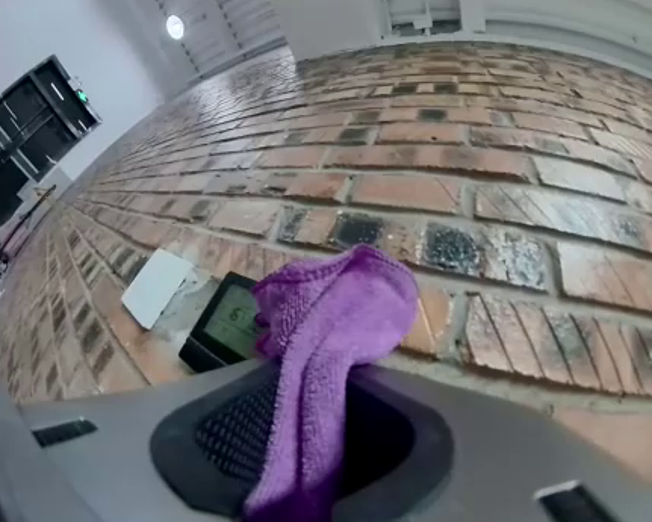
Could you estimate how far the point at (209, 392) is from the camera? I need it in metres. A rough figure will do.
0.06 metres
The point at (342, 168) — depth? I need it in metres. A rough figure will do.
0.26 metres
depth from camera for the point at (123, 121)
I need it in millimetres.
3249 millimetres
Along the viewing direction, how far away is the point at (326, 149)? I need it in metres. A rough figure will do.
0.30 metres
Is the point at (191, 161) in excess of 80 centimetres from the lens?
no
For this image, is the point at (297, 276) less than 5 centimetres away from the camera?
no
